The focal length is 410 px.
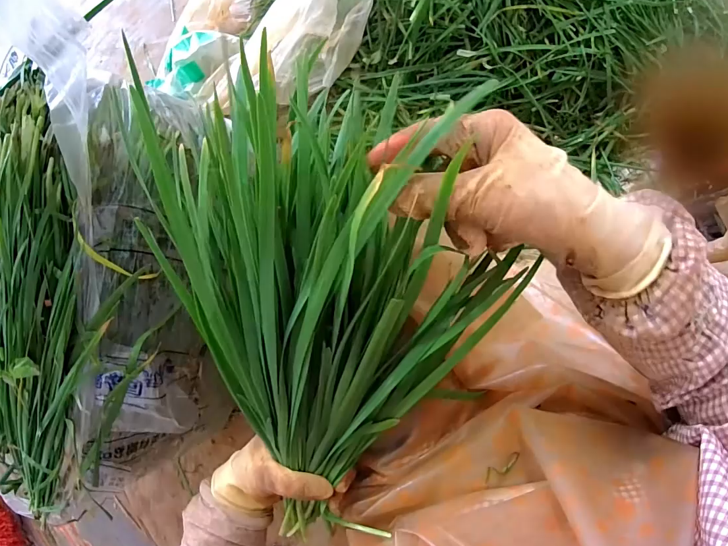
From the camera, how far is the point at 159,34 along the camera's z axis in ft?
2.720

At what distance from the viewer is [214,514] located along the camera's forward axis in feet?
0.963

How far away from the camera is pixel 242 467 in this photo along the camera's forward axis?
0.993ft

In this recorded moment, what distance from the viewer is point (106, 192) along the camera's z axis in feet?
1.000

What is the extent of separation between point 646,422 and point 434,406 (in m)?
0.183

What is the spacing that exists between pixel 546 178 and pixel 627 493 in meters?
0.194

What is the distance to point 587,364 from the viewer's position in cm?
33.4

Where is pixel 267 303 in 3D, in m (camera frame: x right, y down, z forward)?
(-0.058, 0.018, 0.237)

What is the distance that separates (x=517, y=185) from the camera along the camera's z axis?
181 mm

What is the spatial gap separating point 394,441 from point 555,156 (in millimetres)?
230

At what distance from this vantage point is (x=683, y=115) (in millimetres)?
533

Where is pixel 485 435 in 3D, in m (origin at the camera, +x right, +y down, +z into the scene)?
(0.085, 0.115, 0.262)

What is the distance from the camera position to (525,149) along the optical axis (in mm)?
182

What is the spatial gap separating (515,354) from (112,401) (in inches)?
15.37

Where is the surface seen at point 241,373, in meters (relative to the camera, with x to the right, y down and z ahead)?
(-0.079, 0.063, 0.245)

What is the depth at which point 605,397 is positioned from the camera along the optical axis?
279 mm
